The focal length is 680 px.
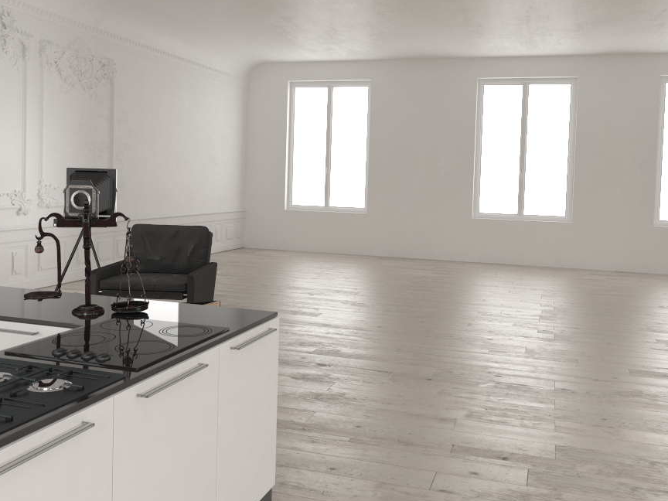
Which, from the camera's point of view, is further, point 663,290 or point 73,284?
point 663,290

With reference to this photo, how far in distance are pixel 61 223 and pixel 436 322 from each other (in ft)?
16.5

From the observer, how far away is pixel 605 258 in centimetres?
1219

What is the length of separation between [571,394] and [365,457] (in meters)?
1.94

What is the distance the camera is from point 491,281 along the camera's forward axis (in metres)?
10.4

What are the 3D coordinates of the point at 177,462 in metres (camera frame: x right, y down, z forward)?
(-0.52, 0.70, 2.30)

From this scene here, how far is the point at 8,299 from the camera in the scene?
10.5 ft

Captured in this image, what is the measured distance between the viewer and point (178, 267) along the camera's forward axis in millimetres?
6910

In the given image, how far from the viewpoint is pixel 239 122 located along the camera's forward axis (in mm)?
13728

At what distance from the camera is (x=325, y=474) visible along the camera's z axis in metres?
3.52

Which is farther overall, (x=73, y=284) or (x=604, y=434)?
(x=73, y=284)

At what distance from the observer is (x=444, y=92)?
12.8m

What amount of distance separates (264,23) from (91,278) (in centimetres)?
554

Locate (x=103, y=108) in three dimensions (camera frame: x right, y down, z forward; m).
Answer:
(-3.27, -2.01, 9.59)

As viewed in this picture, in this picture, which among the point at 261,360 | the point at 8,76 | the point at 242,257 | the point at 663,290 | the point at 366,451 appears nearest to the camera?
the point at 261,360

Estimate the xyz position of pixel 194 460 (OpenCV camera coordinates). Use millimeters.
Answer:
(-482, 723, 2415)

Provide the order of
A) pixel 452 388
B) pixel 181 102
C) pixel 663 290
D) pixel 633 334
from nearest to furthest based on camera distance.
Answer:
pixel 452 388 < pixel 633 334 < pixel 663 290 < pixel 181 102

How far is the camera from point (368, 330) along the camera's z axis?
682 cm

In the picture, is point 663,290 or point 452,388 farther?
point 663,290

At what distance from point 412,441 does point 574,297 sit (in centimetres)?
591

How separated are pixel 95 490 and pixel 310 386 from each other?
3.11 metres

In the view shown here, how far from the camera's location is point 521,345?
6.38 meters

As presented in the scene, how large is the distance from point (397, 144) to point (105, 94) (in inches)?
224
